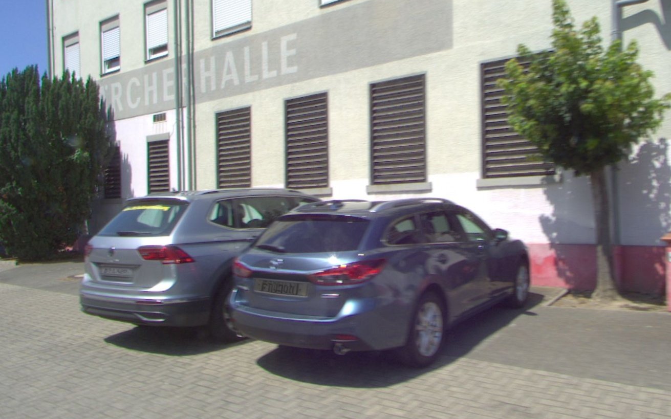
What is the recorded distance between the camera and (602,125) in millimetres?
6078

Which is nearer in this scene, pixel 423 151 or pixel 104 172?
pixel 423 151

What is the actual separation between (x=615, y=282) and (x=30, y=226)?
14520 mm

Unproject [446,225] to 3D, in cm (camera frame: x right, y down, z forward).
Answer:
(171, 25, 760)

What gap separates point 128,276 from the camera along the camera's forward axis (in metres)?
5.45

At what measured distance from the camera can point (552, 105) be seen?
20.1ft

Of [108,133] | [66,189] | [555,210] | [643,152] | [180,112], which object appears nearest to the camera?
[643,152]

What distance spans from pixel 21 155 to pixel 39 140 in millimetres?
551

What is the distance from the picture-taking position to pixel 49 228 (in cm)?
1506

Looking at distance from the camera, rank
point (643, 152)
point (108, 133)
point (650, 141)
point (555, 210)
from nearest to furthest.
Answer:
point (650, 141) → point (643, 152) → point (555, 210) → point (108, 133)

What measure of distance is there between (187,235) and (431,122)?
564 centimetres

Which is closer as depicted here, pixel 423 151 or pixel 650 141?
pixel 650 141

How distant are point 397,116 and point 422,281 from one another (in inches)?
251

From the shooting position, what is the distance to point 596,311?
6.21m

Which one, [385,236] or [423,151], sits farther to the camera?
[423,151]

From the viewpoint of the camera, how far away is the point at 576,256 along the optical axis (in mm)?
7786

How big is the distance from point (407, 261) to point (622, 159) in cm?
398

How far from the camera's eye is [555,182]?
801 cm

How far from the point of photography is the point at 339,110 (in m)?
10.9

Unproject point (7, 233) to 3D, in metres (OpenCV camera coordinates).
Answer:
(-8.84, 0.64, 14.63)

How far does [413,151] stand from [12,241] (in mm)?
11652

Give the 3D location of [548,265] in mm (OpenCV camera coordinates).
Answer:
(3561, 905, 8074)

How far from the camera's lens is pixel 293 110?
11800 mm
